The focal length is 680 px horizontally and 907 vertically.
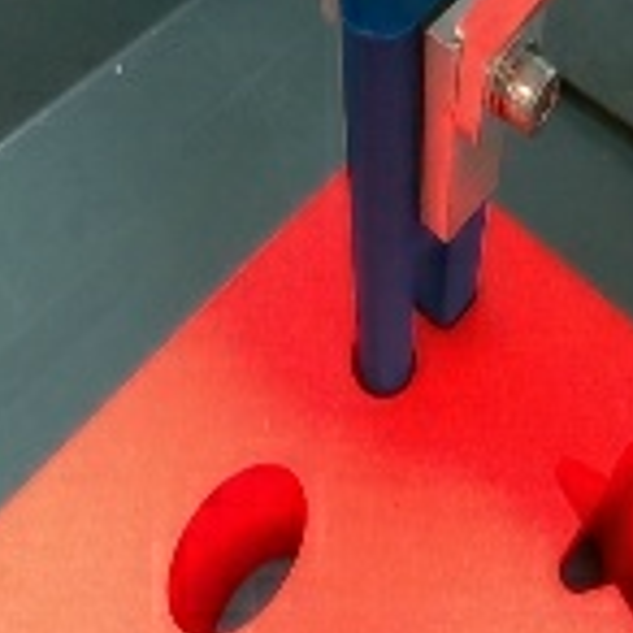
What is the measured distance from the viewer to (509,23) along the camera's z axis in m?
0.10

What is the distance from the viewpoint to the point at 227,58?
0.32 metres

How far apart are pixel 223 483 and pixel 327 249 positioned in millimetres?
62

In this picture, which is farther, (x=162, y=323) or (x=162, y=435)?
(x=162, y=323)

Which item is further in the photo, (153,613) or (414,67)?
(153,613)

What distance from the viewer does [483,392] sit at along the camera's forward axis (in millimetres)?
179

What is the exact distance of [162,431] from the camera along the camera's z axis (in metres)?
0.18

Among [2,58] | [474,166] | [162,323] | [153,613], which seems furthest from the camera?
[2,58]

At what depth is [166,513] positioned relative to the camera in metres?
0.17

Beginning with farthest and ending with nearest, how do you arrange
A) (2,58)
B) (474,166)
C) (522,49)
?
(2,58) → (474,166) → (522,49)

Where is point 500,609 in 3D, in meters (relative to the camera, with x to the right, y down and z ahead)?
(0.043, 0.051, 0.154)

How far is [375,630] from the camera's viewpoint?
6.05 inches

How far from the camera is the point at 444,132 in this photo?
0.403 feet

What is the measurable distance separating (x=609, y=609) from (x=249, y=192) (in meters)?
0.18

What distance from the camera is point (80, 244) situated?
0.901 ft

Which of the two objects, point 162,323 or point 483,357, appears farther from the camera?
point 162,323

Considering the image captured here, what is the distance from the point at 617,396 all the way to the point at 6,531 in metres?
0.16

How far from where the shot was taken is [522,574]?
0.16 meters

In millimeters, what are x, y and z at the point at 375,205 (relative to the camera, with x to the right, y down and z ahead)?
(12, -17, 137)

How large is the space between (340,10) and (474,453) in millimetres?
94

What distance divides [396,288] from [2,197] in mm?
201

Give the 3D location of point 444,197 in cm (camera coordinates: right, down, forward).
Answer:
(2.5, -1.8, 13.1)
